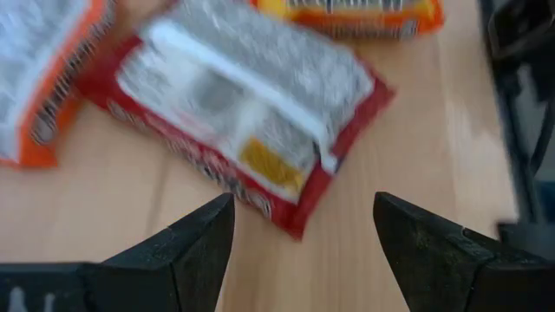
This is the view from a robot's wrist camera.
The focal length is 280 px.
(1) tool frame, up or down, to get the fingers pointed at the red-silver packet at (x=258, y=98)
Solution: To aim directly at the red-silver packet at (x=258, y=98), the end effector must shift, in its own frame, up.
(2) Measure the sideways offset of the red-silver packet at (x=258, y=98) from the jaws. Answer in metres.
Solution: The left/right displacement of the red-silver packet at (x=258, y=98) relative to the tool tip is 0.021 metres left.
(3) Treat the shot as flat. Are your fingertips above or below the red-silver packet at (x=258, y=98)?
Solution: The fingertips appear below the red-silver packet at (x=258, y=98) in the shot.
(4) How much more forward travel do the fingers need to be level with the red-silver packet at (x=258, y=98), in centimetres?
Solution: Depth-wise, along the approach, the red-silver packet at (x=258, y=98) lies in front of the fingers by 5.3 centimetres.
